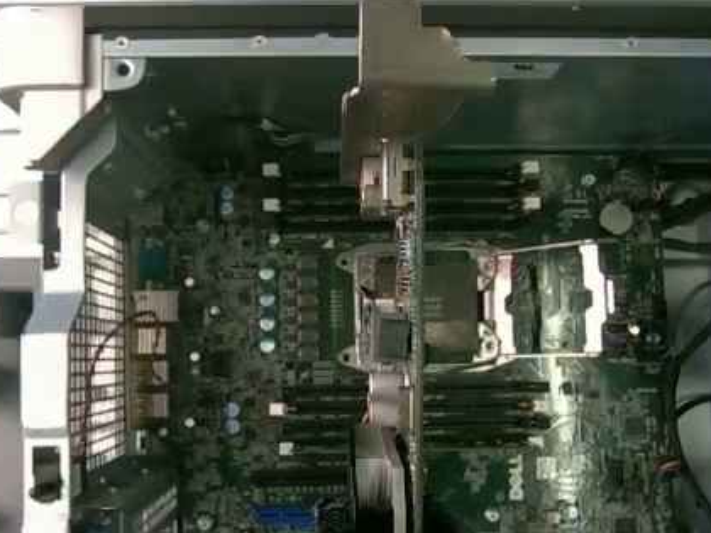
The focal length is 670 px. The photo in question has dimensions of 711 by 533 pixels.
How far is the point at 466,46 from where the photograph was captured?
25.4 centimetres

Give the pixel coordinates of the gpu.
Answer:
(402, 134)

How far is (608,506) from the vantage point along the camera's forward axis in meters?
0.38

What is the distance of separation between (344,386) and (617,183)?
0.20 m

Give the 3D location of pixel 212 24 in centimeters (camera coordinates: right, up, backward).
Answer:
(-5.2, 8.7, -24.9)

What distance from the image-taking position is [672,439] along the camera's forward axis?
37.6 cm

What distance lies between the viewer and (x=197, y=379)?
37.5cm

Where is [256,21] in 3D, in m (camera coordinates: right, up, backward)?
(-0.036, 0.089, -0.250)

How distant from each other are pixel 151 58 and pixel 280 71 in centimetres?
4.9

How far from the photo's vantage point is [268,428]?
37.4cm

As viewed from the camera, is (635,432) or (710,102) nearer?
(710,102)

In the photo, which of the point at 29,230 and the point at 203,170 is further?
the point at 203,170

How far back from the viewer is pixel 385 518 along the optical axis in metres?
0.13

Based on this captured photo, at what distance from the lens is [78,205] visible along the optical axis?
0.835ft

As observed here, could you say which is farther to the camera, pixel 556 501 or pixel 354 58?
pixel 556 501

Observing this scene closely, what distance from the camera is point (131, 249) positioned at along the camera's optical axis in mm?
359

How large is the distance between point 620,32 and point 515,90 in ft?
0.20

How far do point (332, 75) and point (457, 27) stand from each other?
0.05 m
